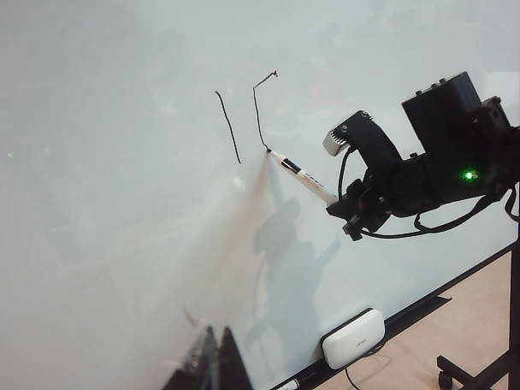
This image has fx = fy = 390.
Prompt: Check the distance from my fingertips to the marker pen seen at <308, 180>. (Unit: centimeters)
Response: Around 44.4 cm to the marker pen seen at <308, 180>.

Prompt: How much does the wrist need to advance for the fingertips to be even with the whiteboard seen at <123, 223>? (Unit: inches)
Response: I'd say 13.4 in.

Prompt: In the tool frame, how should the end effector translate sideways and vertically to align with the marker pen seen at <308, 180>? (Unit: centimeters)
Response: The alignment correction needed for the marker pen seen at <308, 180> in the gripper frame is 8.0 cm right and 17.1 cm down.

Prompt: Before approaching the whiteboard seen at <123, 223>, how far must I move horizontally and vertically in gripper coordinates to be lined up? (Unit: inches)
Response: To line the gripper up with the whiteboard seen at <123, 223> in its own frame, it should move 6.2 in left and 7.9 in down.

